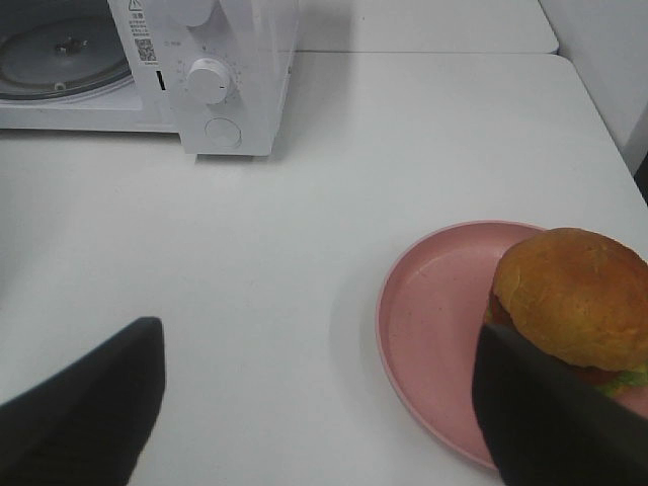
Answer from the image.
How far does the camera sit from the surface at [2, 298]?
42.5 centimeters
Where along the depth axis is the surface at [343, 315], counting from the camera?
40.4 centimeters
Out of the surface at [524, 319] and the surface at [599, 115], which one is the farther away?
the surface at [599, 115]
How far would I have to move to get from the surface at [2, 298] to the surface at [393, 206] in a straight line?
34.9 centimeters
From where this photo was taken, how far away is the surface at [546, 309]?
29.2 centimeters
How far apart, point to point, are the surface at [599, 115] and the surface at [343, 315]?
40.7 centimeters
